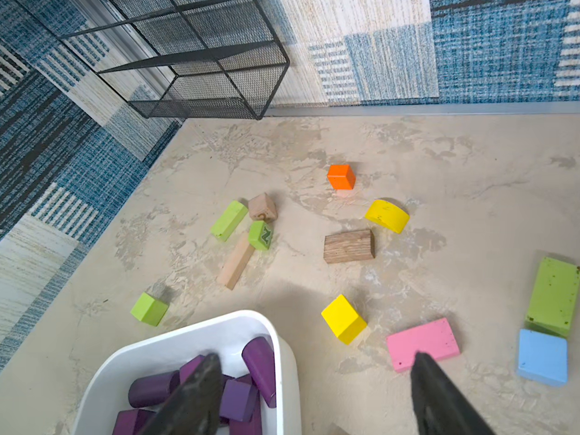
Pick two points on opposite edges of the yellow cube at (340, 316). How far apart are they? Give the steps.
True size ≈ 4.0 cm
Opposite edges: (330, 304), (356, 335)
Size in the image = √((356 - 330)² + (335 - 304)²) = 40 px
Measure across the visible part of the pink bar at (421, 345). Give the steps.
True size ≈ 6.0 cm
Opposite edges: (390, 356), (453, 335)
Size in the image = √((453 - 390)² + (356 - 335)²) = 66 px
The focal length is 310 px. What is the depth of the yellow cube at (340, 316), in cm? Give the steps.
Depth = focal length × true size / size in the image = 310 × 4.0 / 40 = 31.0 cm
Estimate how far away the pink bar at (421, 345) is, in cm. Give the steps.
Depth = focal length × true size / size in the image = 310 × 6.0 / 66 = 28.2 cm
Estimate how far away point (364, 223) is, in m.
0.405
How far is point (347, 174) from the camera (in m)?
0.428
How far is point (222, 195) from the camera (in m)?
0.552
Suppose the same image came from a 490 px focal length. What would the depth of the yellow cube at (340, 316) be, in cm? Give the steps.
Depth = focal length × true size / size in the image = 490 × 4.0 / 40 = 49.0 cm
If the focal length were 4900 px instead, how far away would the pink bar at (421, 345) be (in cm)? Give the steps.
Depth = focal length × true size / size in the image = 4900 × 6.0 / 66 = 445.5 cm
